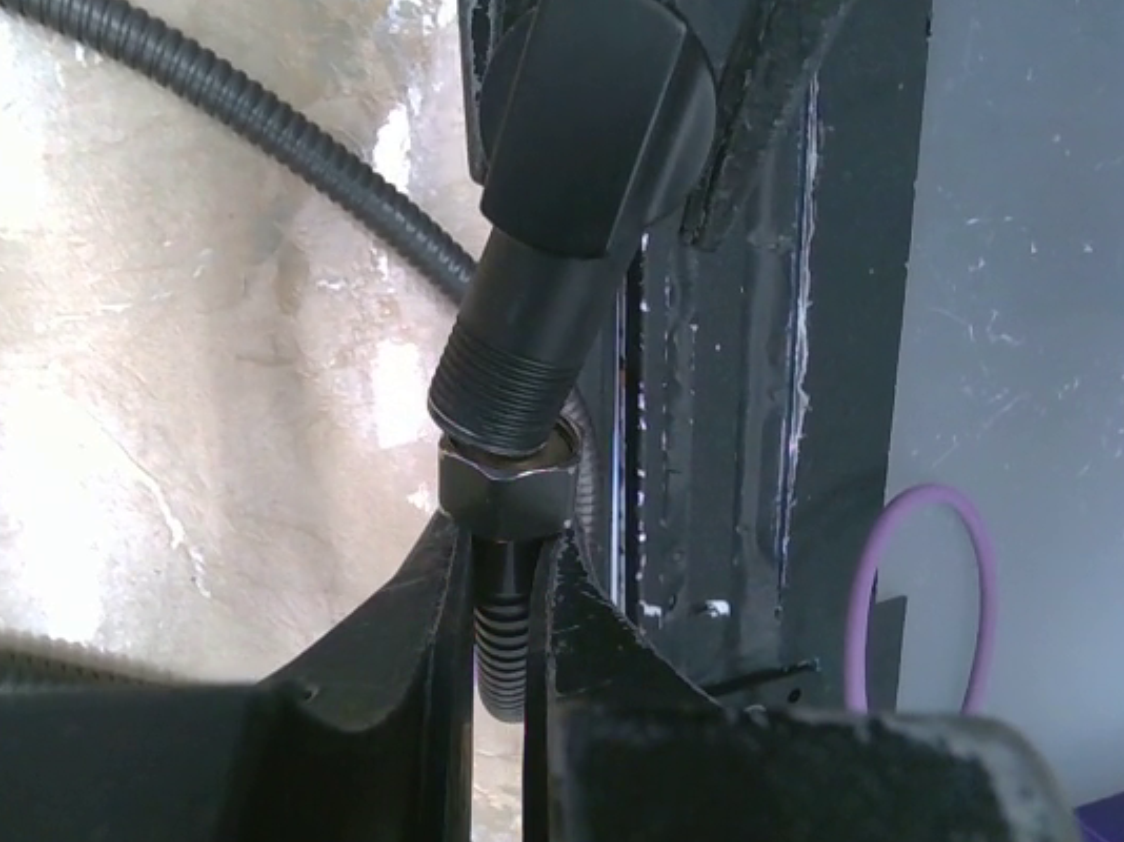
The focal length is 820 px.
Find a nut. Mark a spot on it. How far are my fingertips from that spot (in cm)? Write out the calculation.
Where the fingertips would meet: at (509, 527), depth ≈ 14.8 cm
Nut: at (502, 499), depth ≈ 12.3 cm
Ahead = object depth - fingertip depth = 12.3 - 14.8 = -2.5 cm
Right of the fingertips ≈ 0.0 cm
Down from the fingertips ≈ -0.8 cm
Distance = √(ahead² + right² + down²) = √((-2.5)² + 0.0² + (-0.8)²) = 2.6 cm
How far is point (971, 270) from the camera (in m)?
0.314
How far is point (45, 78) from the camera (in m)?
0.191
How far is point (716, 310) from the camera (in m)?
0.277
